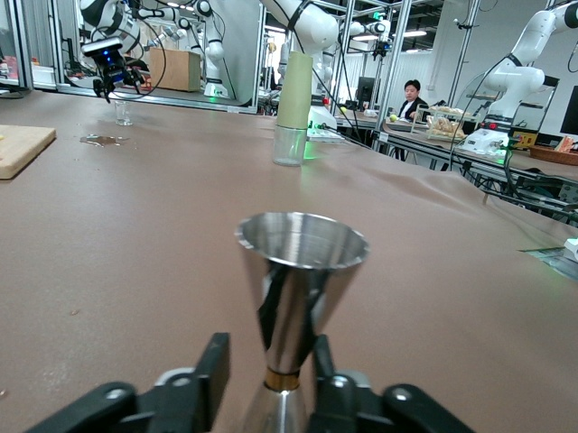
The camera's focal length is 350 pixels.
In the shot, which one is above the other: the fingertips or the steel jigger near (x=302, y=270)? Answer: The steel jigger near (x=302, y=270).
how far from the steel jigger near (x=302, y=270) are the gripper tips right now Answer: Approximately 8.0 cm.
